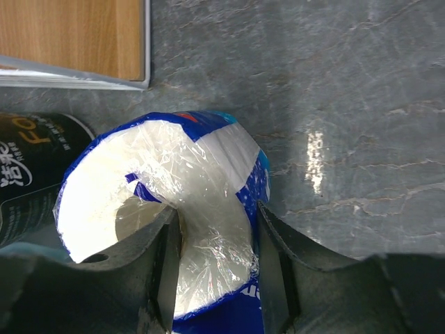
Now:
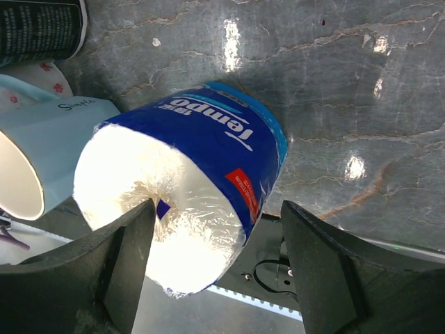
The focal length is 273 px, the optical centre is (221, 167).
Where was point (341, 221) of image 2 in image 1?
out of view
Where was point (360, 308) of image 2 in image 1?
on the gripper
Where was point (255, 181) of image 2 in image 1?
moved
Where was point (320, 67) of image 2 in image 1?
[321, 226]
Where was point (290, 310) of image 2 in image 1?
out of view
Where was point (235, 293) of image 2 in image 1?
out of view
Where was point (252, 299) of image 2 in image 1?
out of view
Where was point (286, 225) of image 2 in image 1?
on the gripper
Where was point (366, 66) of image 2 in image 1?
[358, 227]
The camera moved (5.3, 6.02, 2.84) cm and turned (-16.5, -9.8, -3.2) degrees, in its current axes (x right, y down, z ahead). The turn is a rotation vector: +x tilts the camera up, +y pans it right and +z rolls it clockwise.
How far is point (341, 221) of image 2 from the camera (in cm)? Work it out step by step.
Same point in image 1: out of view, so can't triangulate
Depth ≈ 23.1 cm
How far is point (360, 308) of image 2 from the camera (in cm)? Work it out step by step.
Same point in image 1: it moves with the camera, so can't triangulate
Depth ≈ 6.6 cm
